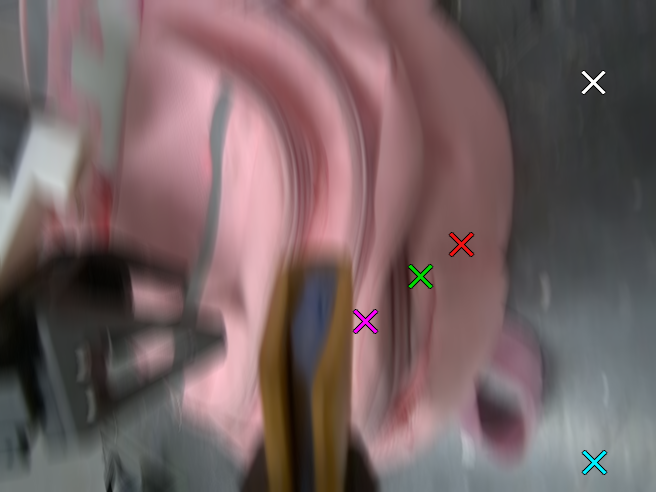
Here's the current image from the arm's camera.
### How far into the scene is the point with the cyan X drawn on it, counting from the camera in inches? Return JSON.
{"value_in": 7.2}

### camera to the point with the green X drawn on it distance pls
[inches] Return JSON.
{"value_in": 6.7}

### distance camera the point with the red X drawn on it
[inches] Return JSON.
{"value_in": 6.9}

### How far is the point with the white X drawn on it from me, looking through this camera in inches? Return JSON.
{"value_in": 6.6}

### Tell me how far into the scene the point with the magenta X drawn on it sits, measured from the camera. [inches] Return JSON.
{"value_in": 6.5}

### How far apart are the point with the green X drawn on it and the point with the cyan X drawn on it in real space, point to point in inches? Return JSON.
{"value_in": 4.5}

